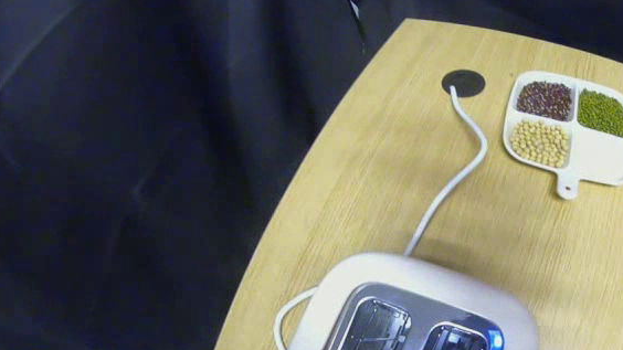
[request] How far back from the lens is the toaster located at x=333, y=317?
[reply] 17.9 centimetres.
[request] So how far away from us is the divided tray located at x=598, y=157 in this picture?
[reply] 29.7 centimetres.
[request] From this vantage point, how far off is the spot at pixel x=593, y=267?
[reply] 25.6 centimetres.
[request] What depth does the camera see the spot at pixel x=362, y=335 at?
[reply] 16.8 centimetres.
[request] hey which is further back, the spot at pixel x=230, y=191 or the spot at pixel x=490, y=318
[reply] The spot at pixel x=230, y=191.
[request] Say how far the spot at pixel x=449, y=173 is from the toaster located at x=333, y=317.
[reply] 25.6 centimetres.
